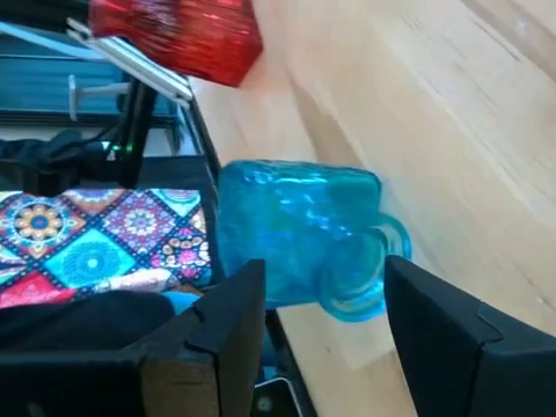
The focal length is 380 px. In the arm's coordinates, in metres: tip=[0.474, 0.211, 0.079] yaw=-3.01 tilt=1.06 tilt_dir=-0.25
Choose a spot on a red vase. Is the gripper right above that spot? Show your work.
Red vase: pixel (196, 35)
Going straight down, the gripper lands at: (483, 253)
Error right in the picture: about -0.177 m
Error up in the picture: about 0.137 m
Picture right, in the arm's axes = (cos(yaw), sin(yaw)) = (cos(-3.01), sin(-3.01)) = (-0.991, -0.131)
Picture up, in the arm's axes = (-sin(yaw), cos(yaw)) = (0.131, -0.991)
Move = error right * picture right + error up * picture up = -0.177 * (-0.991, -0.131) + 0.137 * (0.131, -0.991) = (0.193, -0.113) m
New position = tip + move = (0.474, 0.211) + (0.193, -0.113) = (0.667, 0.098) m
Distance to move = sqrt(0.193^2 + (-0.113)^2) = 0.224 m
Lined up (within 0.02 m)? 0.224 >= 0.02, so no
